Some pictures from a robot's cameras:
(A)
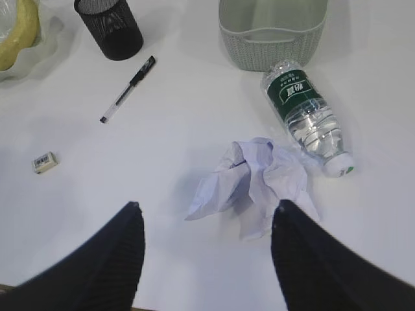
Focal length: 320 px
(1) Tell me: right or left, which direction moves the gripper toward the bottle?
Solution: right
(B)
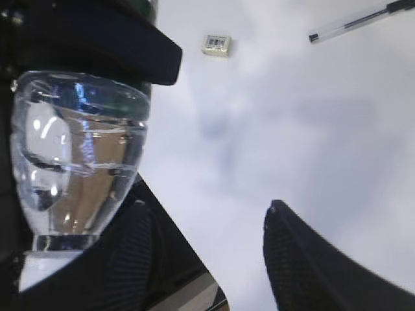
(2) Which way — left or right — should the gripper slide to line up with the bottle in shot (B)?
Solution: left
